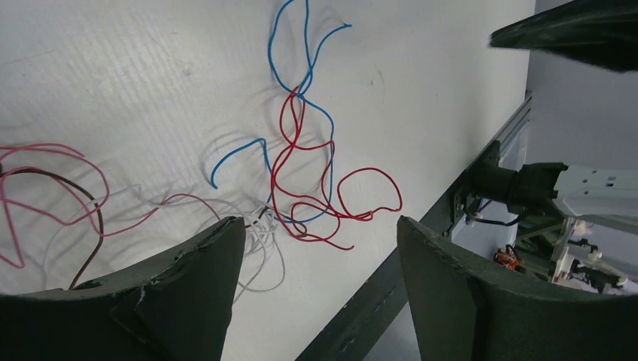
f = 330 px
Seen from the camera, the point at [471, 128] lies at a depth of 21.1 inches.
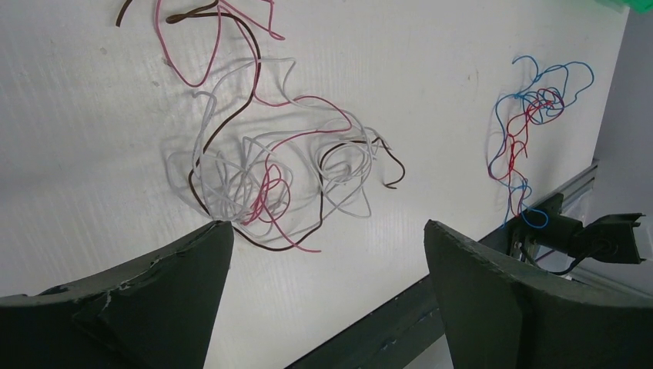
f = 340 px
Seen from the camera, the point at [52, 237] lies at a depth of 7.0 inches.
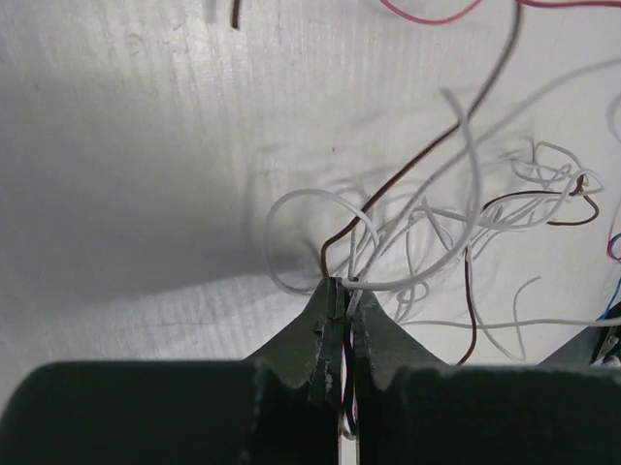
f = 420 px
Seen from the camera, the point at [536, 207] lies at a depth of 8.9 inches.
